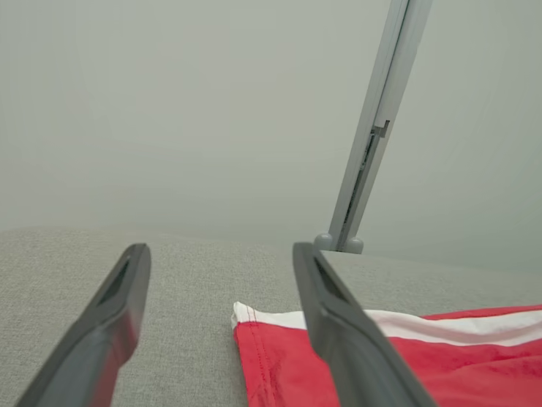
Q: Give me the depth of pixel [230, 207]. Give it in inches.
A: Around 30.1 inches.
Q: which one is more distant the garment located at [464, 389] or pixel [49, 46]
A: Pixel [49, 46] sits farther back.
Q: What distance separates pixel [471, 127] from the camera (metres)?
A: 0.747 metres from the camera.
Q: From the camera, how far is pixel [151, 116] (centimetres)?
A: I'd say 66.7 centimetres.
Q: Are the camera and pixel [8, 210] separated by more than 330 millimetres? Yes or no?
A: Yes
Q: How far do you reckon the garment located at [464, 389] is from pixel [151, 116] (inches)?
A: That's roughly 24.3 inches.
